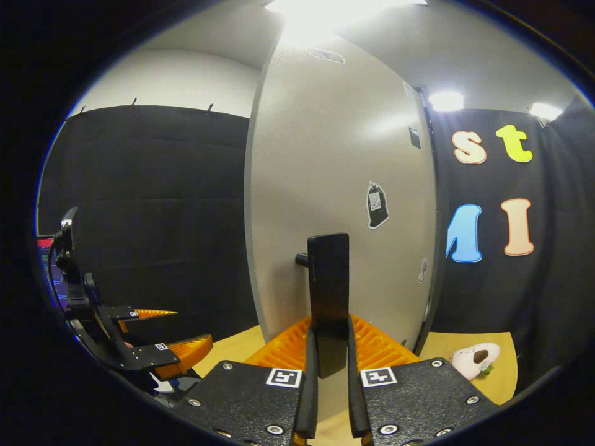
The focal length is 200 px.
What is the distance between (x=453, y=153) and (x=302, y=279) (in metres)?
1.047

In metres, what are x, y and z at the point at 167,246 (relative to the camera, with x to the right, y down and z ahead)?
(-0.605, 0.115, 0.757)

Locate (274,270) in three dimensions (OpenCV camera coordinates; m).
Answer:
(-0.016, 0.035, 0.125)

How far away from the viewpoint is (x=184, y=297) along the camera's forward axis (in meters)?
0.758

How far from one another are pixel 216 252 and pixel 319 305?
88.0cm

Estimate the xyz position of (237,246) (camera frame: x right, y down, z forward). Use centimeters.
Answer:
(-30.4, 13.1, 94.7)

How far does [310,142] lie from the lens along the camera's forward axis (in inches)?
5.56

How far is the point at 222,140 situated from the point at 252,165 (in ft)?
3.273

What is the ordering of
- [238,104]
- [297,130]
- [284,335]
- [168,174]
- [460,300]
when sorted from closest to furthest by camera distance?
[284,335]
[297,130]
[460,300]
[168,174]
[238,104]

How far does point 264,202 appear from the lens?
12.1 centimetres

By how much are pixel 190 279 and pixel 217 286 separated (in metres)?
0.140

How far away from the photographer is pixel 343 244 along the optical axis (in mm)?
122

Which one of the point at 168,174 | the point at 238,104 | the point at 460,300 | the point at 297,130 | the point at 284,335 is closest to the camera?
the point at 284,335

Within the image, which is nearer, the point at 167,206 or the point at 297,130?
the point at 297,130

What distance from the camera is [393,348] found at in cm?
7.7

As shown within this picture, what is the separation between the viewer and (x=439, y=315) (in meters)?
0.597

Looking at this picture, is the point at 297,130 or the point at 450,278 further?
the point at 450,278

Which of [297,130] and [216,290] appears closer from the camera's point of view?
[297,130]

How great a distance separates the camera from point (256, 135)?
115 millimetres

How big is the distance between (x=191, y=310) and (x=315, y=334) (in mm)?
928

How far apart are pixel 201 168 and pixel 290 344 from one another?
98.0 cm

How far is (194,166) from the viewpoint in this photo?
0.842m

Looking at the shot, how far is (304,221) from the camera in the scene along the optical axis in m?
0.140
